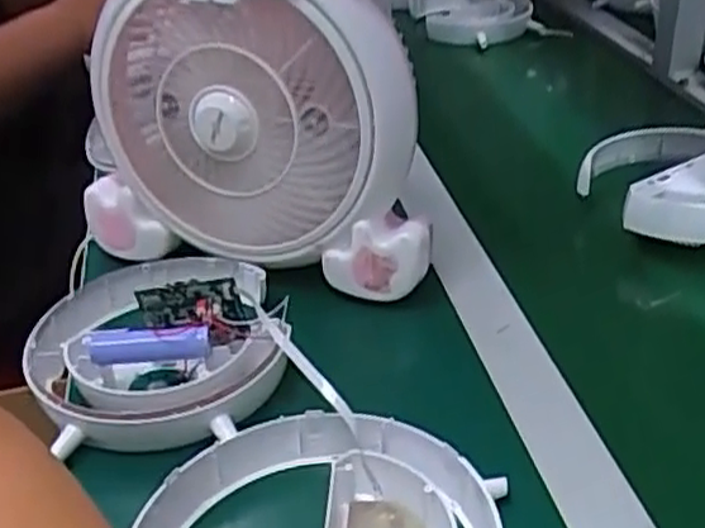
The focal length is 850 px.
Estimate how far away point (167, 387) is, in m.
0.491
